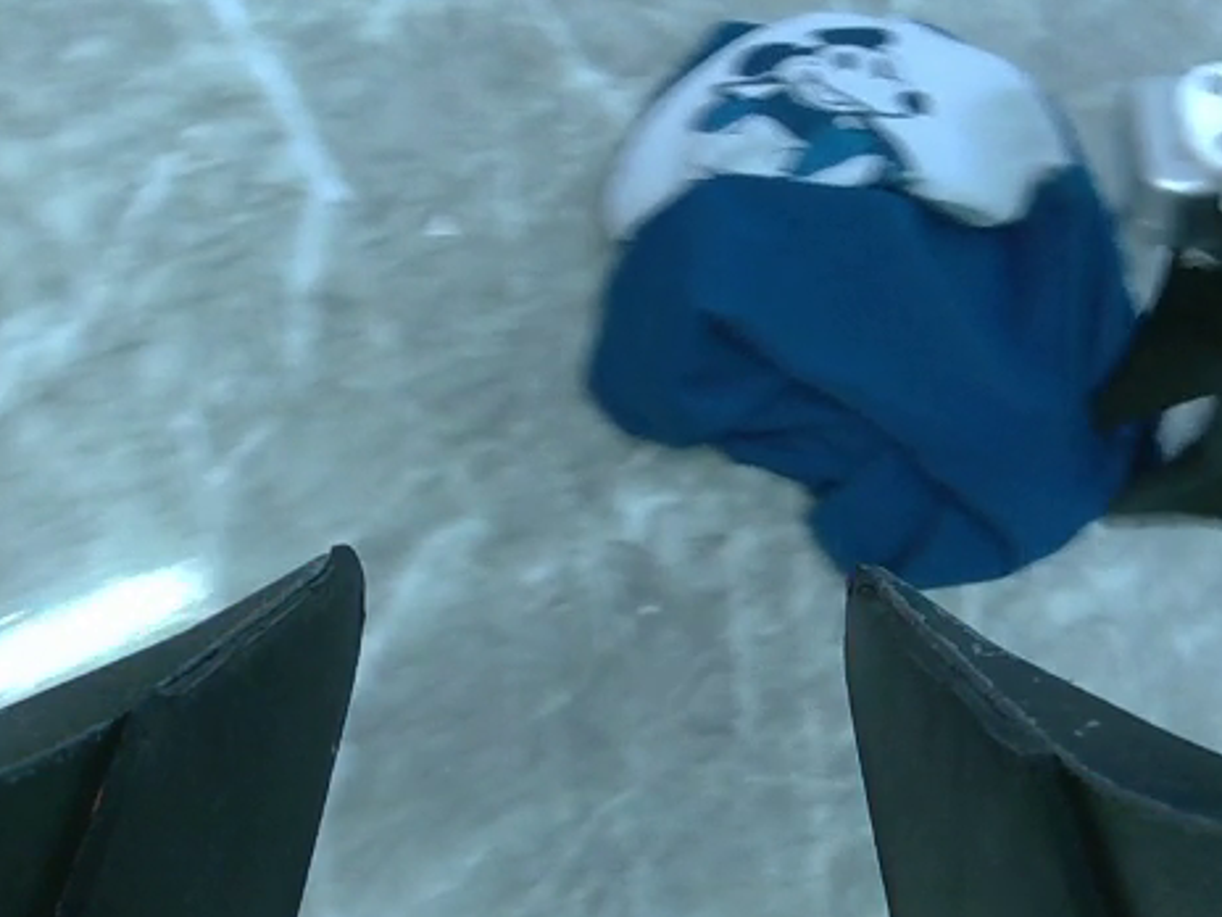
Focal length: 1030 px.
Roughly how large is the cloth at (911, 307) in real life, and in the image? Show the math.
Physical span ≈ 21.8 cm
Opposite edges: (635, 131), (1137, 451)
Apparent span = √((1137 − 635)² + (451 − 131)²) = 595 px
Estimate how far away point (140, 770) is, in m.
0.085
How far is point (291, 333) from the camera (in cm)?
35.2
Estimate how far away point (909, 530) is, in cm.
38.2
